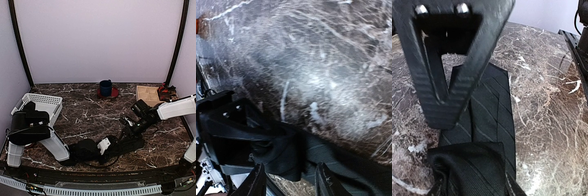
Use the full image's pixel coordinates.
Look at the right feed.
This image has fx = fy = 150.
Up or down in the image to point at the flat striped strip near (495, 110)? Return JSON.
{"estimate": "up"}

left or right of the jaws: the flat striped strip near (495, 110)
Return JSON.
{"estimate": "right"}

What is the forward (approach-axis) distance from the jaw tips to the flat striped strip near (495, 110) (centimetres)? Return JSON.
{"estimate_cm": 6.6}

